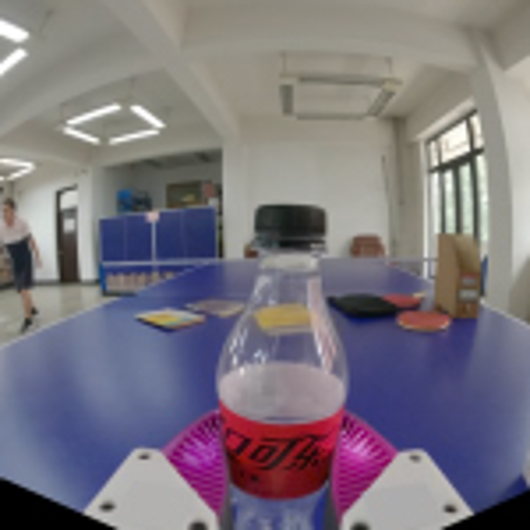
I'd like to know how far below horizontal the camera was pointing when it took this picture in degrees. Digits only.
6

